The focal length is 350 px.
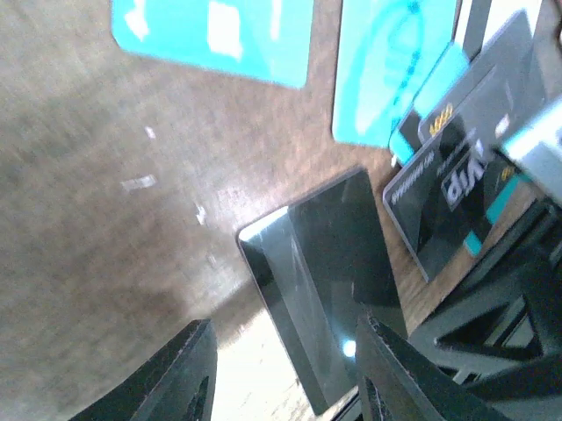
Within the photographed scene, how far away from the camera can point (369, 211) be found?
13.0cm

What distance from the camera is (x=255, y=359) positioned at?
0.383 feet

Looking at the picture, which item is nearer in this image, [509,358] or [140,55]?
[140,55]

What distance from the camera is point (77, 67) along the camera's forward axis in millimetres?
78

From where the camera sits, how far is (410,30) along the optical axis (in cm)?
12.4

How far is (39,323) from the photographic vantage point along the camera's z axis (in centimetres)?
8.3

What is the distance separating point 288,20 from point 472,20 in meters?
0.088

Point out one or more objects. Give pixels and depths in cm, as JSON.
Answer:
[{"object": "glossy black card", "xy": [329, 281], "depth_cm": 12.6}]

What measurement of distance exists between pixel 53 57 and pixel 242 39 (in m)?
0.047

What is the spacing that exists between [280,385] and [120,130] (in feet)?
0.327

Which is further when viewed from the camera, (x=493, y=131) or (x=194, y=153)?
(x=493, y=131)

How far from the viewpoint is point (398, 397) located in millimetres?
62

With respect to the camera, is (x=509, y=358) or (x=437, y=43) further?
(x=509, y=358)

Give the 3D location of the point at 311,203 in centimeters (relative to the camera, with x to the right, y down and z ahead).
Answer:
(0.9, -0.4, 11.6)

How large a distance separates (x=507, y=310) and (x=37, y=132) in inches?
8.95

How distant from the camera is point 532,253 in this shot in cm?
15.9

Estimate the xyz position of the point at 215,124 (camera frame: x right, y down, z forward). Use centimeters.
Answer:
(-1.9, -2.5, 9.6)

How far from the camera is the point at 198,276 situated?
10.1cm
